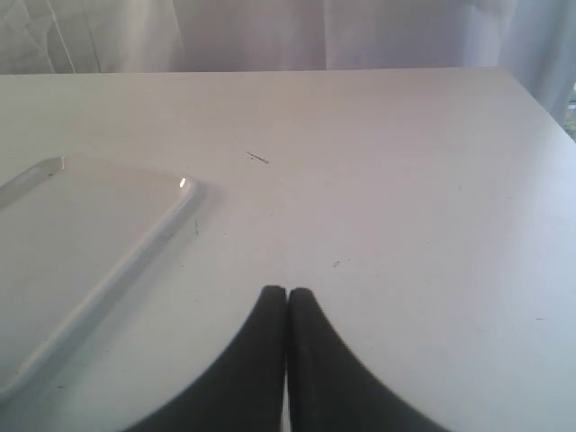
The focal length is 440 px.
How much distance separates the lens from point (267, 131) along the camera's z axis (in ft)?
1.732

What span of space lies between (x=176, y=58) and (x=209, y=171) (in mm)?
382

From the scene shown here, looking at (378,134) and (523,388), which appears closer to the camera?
(523,388)

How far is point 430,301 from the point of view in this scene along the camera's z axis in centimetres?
30.5

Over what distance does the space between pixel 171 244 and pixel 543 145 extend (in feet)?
1.253

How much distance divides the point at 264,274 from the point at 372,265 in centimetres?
8.2

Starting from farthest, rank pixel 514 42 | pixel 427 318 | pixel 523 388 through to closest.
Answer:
pixel 514 42, pixel 427 318, pixel 523 388

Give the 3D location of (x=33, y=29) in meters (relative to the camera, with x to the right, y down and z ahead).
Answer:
(-0.441, -0.292, 0.781)

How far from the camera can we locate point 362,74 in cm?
65.6

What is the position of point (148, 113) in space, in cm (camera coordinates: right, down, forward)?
(-18.5, -11.0, 59.4)

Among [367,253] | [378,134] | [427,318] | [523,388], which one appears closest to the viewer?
[523,388]

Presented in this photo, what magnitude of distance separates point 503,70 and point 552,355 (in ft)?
1.575

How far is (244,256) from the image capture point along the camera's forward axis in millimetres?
355

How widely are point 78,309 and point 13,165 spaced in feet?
0.881

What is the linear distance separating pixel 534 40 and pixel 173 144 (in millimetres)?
532

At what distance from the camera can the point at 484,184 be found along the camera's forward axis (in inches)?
16.18

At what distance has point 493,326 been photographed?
0.936 feet

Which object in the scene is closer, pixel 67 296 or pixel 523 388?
pixel 523 388

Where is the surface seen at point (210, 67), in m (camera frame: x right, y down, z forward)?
(-0.131, -0.220, 0.764)

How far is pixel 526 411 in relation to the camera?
24.0 cm

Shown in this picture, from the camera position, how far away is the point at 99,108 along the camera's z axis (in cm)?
61.9

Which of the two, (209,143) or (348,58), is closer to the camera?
(209,143)

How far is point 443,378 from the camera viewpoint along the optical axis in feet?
0.851
